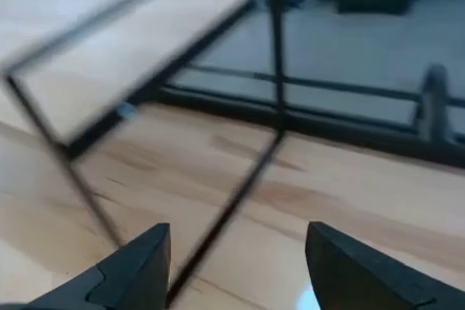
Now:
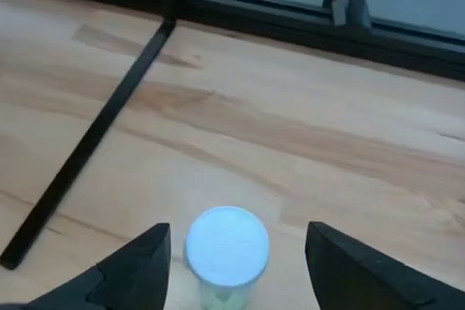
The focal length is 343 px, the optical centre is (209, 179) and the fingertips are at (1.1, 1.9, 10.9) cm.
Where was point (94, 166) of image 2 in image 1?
[223, 242]
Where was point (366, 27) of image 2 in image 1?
[449, 141]
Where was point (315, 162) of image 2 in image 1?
[402, 253]
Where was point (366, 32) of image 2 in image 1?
[449, 144]
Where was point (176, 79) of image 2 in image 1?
[285, 179]
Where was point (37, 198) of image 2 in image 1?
[185, 264]
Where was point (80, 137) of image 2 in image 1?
[210, 219]
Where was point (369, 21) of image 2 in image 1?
[452, 136]
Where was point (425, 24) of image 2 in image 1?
out of view
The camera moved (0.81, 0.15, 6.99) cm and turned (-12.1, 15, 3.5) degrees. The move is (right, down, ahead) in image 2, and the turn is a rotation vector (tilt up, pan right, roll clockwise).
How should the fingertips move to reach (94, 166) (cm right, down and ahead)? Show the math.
In image 1: (223, 242)
Lens distortion: small
Corrected for the turn = (223, 242) rotated by (12.1, -15, -3.5) degrees = (134, 171)
Parallax in x = 134 - 94 = 40 px
Pixels from centre = 134 - 209 = -75 px
Depth = (focal length * move right - pixels from centre * move ahead) / parallax = (343 * 0.81 - (-75) * 6.99) / 40 = (277.83 - (-524.25)) / 40 = 802.08 / 40 = 20.1 cm
Right of the camera = (x - centre x) * depth / focal length = (94 - 209) * 20.1 / 343 = -6.7 cm
Down from the camera = (y - centre y) * depth / focal length = (166 - 179) * 20.1 / 343 = -0.8 cm
Offset = (right, down, depth) - fingertips = (-6.7, -0.8, 20.1) - (1.1, 1.9, 10.9) = (-7.8, -2.7, 9.2) cm
Between the fingers? no
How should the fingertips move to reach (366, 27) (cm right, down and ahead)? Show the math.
In image 1: (449, 141)
Lens distortion: small
Corrected for the turn = (449, 141) rotated by (12.1, -15, -3.5) degrees = (337, 64)
Parallax in y = 64 - 27 = 37 px
Pixels from centre = 64 - 179 = -115 px
Depth = (focal length * move down - pixels from centre * move ahead) / parallax = (343 * 0.15 - (-115) * 6.99) / 37 = (51.45 - (-803.85)) / 37 = 855.3 / 37 = 23.1 cm
Right of the camera = (x - centre x) * depth / focal length = (366 - 209) * 23.1 / 343 = 10.6 cm
Down from the camera = (y - centre y) * depth / focal length = (27 - 179) * 23.1 / 343 = -10.2 cm
Offset = (right, down, depth) - fingertips = (10.6, -10.2, 23.1) - (1.1, 1.9, 10.9) = (9.5, -12.1, 12.2) cm
Between the fingers? no
